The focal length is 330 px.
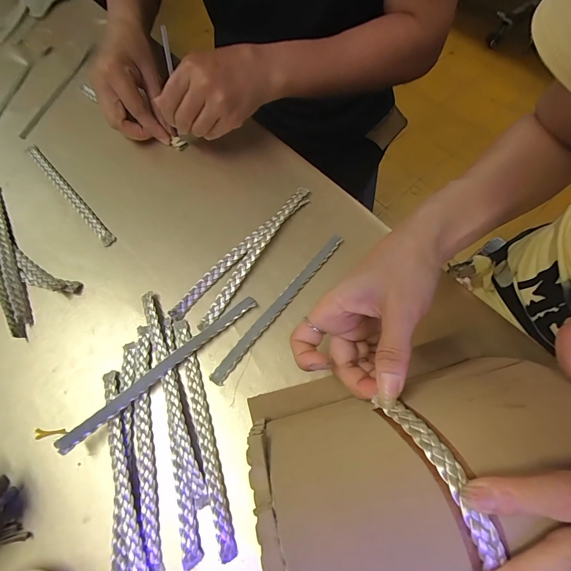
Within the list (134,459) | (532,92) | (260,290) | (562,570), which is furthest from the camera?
(532,92)

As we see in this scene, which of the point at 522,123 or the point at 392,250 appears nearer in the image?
the point at 392,250

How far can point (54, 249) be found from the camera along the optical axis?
0.357 metres

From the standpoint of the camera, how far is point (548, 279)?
29.8cm

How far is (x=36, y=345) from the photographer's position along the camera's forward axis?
1.035 ft

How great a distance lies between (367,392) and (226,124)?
30.1cm

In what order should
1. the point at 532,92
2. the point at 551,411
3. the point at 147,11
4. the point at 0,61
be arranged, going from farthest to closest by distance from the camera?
1. the point at 532,92
2. the point at 0,61
3. the point at 147,11
4. the point at 551,411

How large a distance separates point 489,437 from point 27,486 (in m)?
0.341

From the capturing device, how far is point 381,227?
36.1 cm

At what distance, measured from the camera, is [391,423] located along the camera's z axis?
0.199 meters

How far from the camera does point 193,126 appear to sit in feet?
1.170

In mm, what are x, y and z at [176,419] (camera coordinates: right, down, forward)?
(-90, 111, 276)

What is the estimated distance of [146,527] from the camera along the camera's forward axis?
25.2cm

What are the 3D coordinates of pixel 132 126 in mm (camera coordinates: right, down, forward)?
(-179, -186, 389)

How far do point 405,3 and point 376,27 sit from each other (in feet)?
0.121

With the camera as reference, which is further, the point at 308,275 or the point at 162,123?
the point at 162,123

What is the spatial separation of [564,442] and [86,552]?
1.070 feet

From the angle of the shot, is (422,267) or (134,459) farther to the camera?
(134,459)

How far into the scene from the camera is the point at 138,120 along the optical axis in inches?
15.16

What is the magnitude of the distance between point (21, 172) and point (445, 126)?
5.039ft

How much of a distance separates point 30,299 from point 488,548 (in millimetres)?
409

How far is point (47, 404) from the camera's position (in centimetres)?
29.4

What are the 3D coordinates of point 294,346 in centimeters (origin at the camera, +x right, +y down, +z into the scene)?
(0.7, 4.4, 24.0)
